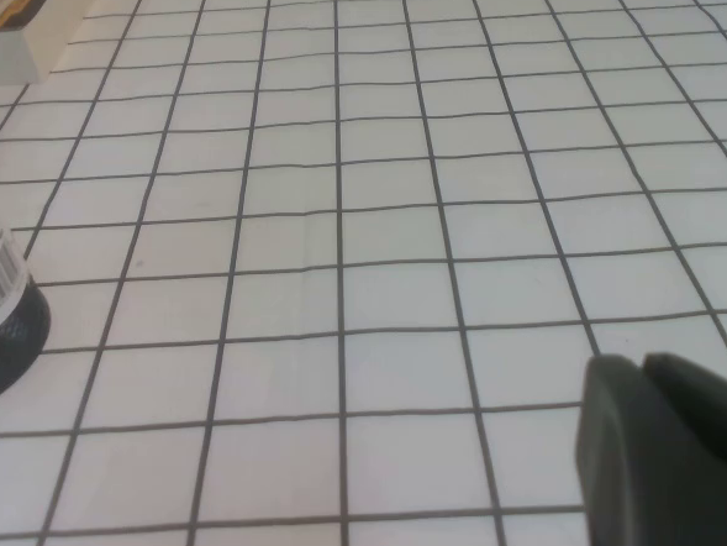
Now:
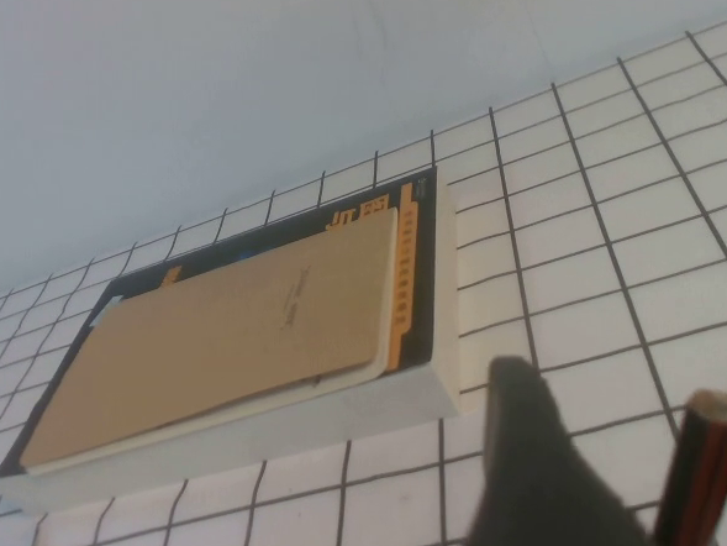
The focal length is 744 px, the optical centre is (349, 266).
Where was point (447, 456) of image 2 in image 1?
[21, 103]
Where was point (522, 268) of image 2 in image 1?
[137, 14]
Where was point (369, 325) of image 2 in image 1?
out of view
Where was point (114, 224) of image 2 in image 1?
out of view
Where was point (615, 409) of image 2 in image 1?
[146, 92]
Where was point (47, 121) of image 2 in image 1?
out of view
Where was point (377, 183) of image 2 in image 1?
out of view
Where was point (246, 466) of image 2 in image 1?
out of view
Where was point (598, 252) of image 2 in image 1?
[191, 14]
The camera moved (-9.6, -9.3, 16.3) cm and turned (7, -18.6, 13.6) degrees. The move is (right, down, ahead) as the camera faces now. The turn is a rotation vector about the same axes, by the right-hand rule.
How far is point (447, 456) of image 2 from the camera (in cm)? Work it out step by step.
Same point in image 1: (21, 103)
Lens distortion: small
Without the rotation = (21, 103) rotated by (-7, 18.6, -13.6) degrees = (267, 252)
Parallax in y = 252 - 456 = -204 px
Pixels from centre = 252 - 266 = -14 px
Depth = (focal length * move down - pixels from centre * move ahead) / parallax = (744 * (-9.3) - (-14) * 16.3) / (-204) = (-6919.2 - (-228.2)) / (-204) = -6691 / (-204) = 32.8 cm
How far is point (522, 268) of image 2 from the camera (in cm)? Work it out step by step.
Same point in image 1: (137, 14)
Lens distortion: small
Without the rotation = (137, 14) rotated by (-7, 18.6, -13.6) degrees = (346, 145)
Parallax in x = 346 - 522 = -176 px
Pixels from centre = 346 - 349 = -3 px
Depth = (focal length * move right - pixels from centre * move ahead) / parallax = (744 * (-9.6) - (-3) * 16.3) / (-176) = (-7142.4 - (-48.9)) / (-176) = -7093.5 / (-176) = 40.3 cm
